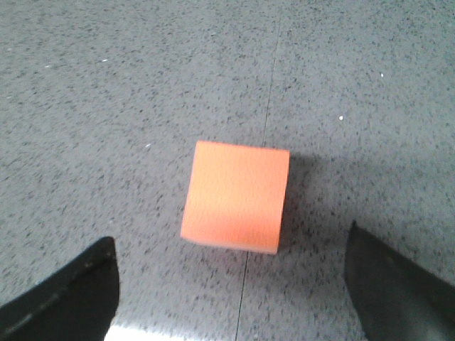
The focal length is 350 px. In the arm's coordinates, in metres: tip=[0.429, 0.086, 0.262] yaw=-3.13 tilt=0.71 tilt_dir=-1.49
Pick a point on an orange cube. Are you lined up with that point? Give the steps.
Orange cube: pixel (237, 182)
Spot straight below the gripper: (245, 274)
Error right in the picture ≈ -0.001 m
Error up in the picture ≈ 0.052 m
Picture right, in the arm's axes = (cos(yaw), sin(yaw)) = (cos(-3.13), sin(-3.13)) = (-1.000, -0.012)
Picture up, in the arm's axes = (-sin(yaw), cos(yaw)) = (0.012, -1.000)
Move = error right × picture right + error up × picture up = -0.001 × (-1.000, -0.012) + 0.052 × (0.012, -1.000) = (0.002, -0.052) m
New position = tip + move = (0.429, 0.086) + (0.002, -0.052) = (0.431, 0.034) m
Distance to move = √(0.002² + (-0.052)²) = 0.052 m
Lined up (within 0.02 m)? 0.052 ≥ 0.02, so no
